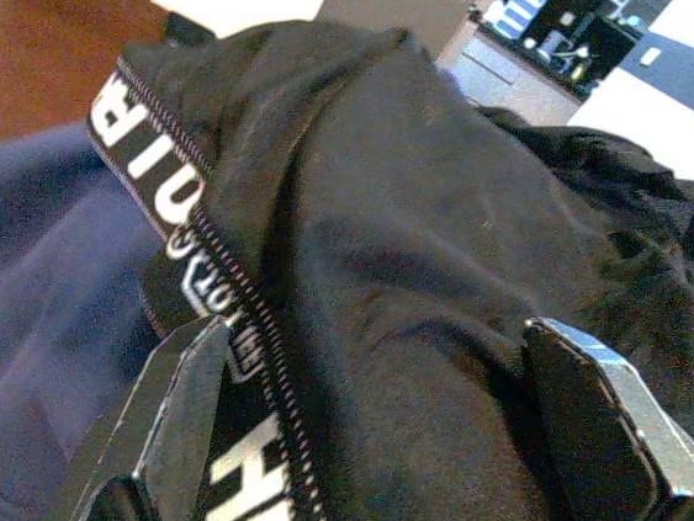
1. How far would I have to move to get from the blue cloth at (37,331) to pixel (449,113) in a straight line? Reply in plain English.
They're about 13.7 centimeters apart.
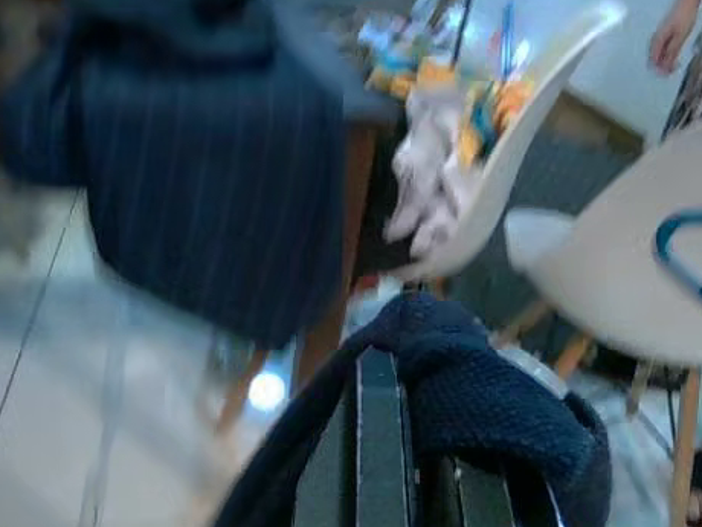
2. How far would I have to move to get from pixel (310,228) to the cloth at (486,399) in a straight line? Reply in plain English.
They're about 49.6 centimeters apart.
